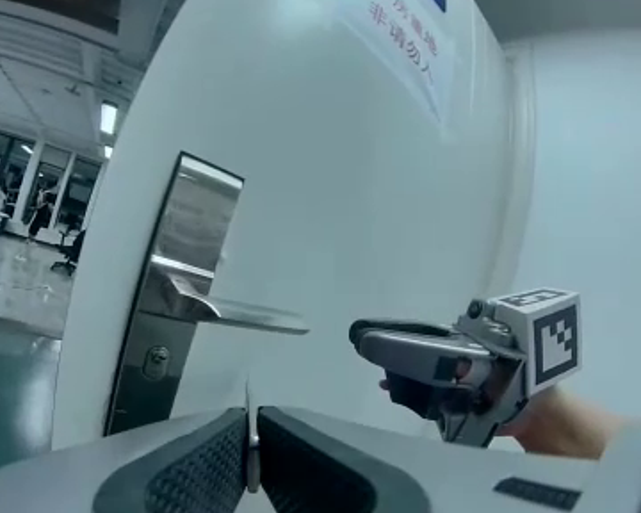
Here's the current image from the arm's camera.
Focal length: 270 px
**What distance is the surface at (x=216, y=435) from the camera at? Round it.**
8 cm.

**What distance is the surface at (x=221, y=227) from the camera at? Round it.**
26 cm.

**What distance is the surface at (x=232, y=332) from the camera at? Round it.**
29 cm.

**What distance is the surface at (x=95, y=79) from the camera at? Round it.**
186 cm.

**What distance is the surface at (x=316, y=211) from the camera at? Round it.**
34 cm.

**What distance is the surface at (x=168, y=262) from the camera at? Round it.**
22 cm.

